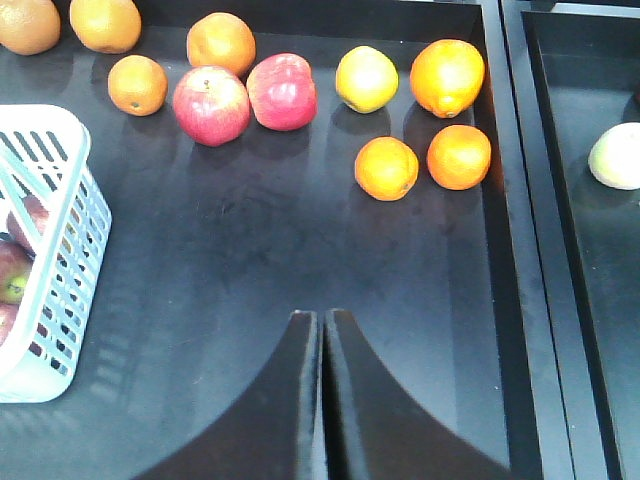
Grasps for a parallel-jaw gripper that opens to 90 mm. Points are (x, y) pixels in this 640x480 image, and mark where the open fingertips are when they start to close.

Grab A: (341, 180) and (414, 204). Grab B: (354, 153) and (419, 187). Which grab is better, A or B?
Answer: B

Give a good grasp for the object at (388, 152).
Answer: [[347, 166], [424, 178]]

